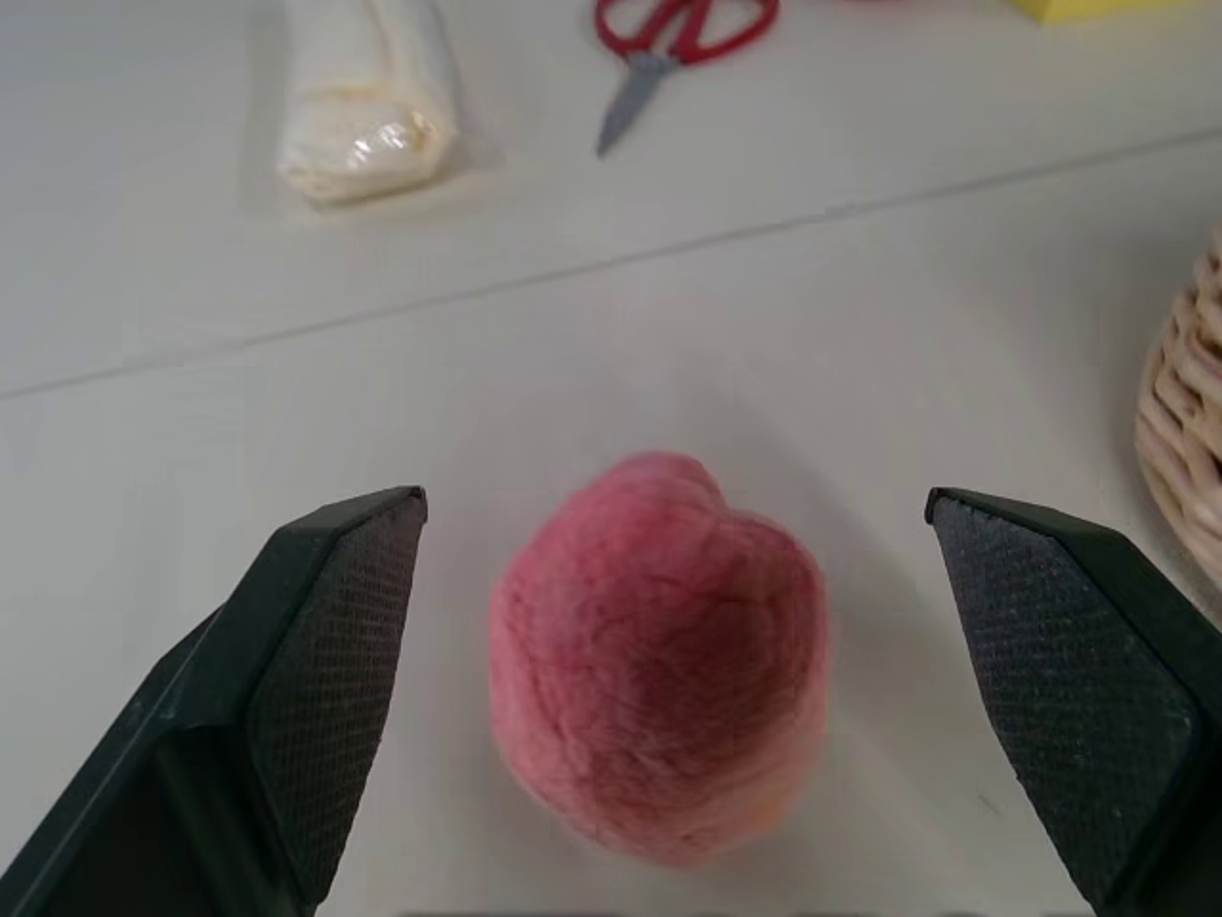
1. Planning a pinch grasp on the single pink-red fruit: how wide is it in cm?
5.8
